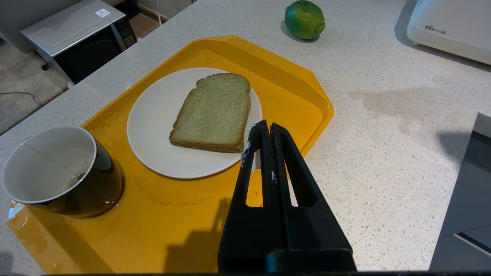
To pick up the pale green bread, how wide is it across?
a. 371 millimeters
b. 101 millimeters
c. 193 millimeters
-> b.
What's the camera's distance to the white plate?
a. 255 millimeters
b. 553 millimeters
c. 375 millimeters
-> c.
